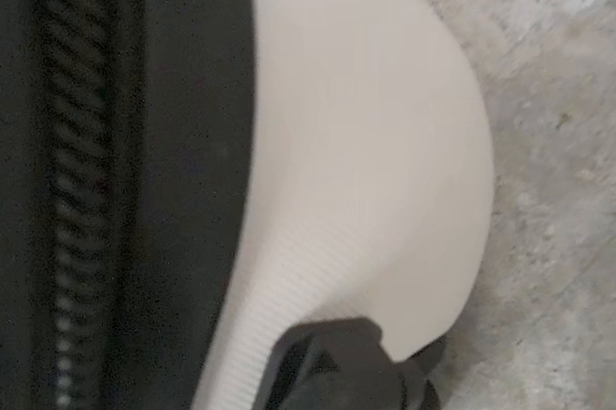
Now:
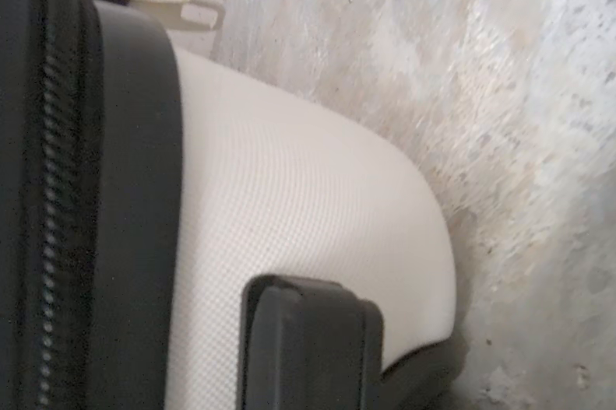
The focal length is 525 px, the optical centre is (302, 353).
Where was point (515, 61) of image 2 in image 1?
out of view
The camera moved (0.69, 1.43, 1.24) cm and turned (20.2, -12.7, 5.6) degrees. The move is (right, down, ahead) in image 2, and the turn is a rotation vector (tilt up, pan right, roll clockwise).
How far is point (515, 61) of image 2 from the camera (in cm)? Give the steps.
Match in image 1: out of view, so can't triangulate
Depth by eye ≈ 13.7 cm
